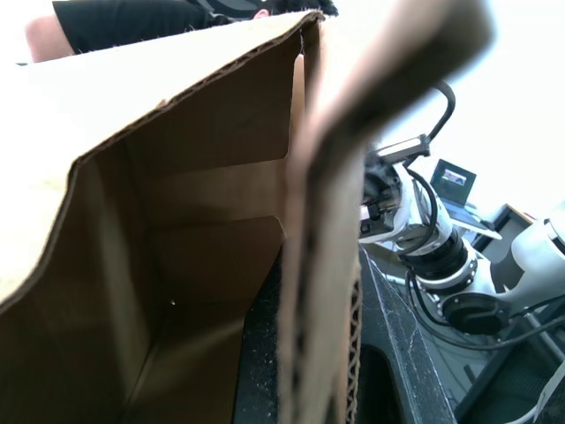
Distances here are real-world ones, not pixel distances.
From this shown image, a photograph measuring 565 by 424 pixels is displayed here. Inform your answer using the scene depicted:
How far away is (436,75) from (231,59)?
0.037 metres

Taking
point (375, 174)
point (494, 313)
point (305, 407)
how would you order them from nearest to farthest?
point (305, 407) → point (375, 174) → point (494, 313)

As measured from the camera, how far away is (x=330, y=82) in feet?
0.234

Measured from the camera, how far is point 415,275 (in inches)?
14.88

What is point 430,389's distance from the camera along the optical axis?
0.058 m

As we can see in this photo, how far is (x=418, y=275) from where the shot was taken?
37.4cm

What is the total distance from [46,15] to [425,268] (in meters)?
1.065

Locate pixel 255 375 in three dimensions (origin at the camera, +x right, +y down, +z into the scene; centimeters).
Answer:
(-0.5, 2.9, 6.1)

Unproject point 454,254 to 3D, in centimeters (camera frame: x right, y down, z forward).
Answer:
(17.2, 4.6, 35.0)

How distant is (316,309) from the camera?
2.60 inches

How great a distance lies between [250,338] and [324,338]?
0.047ft

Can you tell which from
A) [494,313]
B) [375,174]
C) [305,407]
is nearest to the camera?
[305,407]

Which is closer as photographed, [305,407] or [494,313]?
[305,407]

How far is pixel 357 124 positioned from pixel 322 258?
0.088 feet

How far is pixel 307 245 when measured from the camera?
0.223ft

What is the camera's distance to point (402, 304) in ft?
0.230

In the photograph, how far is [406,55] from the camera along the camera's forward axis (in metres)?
0.056

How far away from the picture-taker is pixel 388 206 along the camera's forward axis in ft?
0.920

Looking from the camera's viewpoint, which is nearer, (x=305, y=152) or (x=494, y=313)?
(x=305, y=152)

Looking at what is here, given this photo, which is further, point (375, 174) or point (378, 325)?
point (375, 174)

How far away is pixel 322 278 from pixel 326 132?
29 mm

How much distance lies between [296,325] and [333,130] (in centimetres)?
3.8

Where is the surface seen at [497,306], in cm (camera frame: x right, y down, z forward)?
(22.0, 10.1, 35.5)
